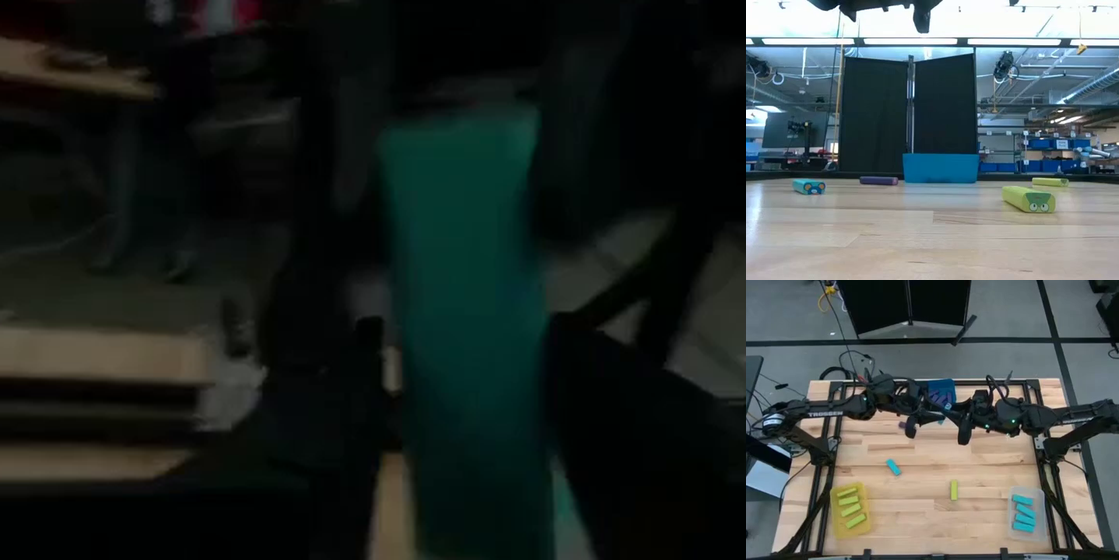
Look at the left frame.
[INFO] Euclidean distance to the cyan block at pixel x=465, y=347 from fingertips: 1.1 cm
